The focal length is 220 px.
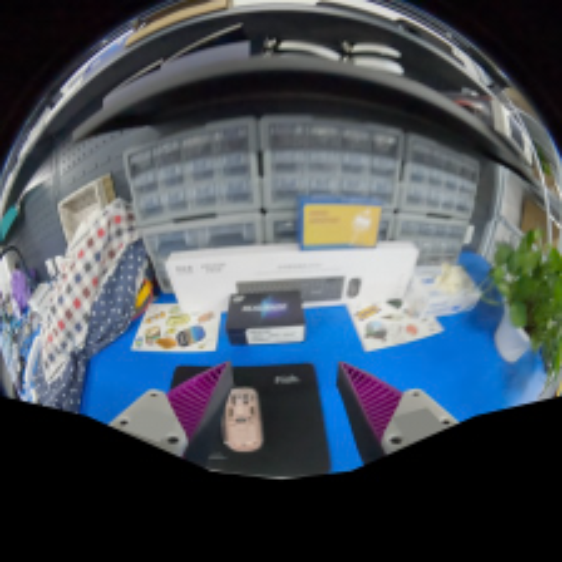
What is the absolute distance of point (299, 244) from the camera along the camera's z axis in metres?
0.40

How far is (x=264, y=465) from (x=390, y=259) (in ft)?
1.44

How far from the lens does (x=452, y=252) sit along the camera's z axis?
0.50 meters

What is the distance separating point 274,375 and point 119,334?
0.38 meters

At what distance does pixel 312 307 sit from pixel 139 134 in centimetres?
66.7

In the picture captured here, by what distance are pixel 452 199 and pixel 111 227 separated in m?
0.86

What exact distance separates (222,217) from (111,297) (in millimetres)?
316

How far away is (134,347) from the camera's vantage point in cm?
39.4

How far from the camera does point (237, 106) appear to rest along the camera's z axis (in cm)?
40.1

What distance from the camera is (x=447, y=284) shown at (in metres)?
0.40

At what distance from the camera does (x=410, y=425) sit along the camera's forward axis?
6.5 cm

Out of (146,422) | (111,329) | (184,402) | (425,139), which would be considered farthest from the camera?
(111,329)

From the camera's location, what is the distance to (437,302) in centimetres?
39.8

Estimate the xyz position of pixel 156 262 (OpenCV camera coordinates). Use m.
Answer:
(-0.301, -0.044, 0.469)

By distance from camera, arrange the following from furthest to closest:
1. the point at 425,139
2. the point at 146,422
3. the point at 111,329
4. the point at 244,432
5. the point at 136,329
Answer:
the point at 136,329
the point at 111,329
the point at 425,139
the point at 244,432
the point at 146,422

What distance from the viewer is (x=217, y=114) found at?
408 mm

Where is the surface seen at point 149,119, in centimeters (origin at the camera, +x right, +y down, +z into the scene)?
(-29.1, -35.4, 30.7)

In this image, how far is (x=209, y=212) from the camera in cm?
41.3

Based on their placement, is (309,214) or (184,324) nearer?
(309,214)

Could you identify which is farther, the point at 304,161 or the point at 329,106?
the point at 329,106

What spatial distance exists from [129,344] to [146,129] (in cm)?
56.4

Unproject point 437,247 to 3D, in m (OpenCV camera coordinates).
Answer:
(0.431, -0.091, 0.487)

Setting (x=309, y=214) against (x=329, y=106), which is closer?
(x=309, y=214)
